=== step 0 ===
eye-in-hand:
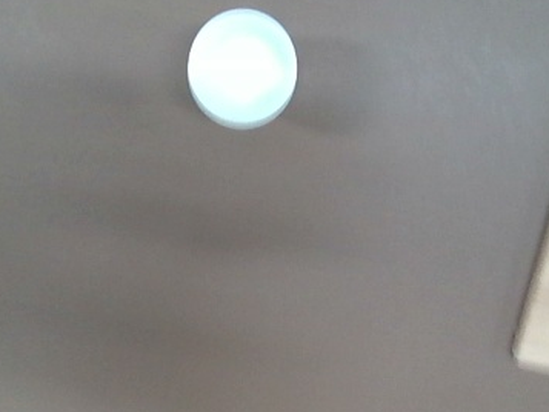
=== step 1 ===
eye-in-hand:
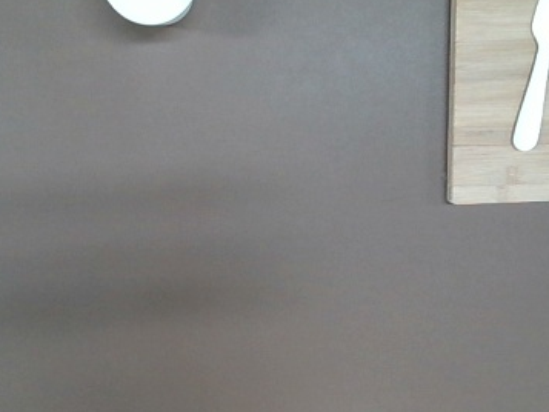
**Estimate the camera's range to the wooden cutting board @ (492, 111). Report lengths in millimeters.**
559

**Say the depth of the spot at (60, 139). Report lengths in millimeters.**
568

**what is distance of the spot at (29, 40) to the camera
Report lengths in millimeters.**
555

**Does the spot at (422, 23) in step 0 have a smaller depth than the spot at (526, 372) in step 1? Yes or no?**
yes

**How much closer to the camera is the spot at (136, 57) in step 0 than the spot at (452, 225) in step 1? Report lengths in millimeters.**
76

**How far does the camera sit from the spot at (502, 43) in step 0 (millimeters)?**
473

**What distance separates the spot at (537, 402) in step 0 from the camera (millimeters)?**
519

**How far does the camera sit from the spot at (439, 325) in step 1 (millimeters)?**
599

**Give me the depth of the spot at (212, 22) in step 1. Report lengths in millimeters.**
555

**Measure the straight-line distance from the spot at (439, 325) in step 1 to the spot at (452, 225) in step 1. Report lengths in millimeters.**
103

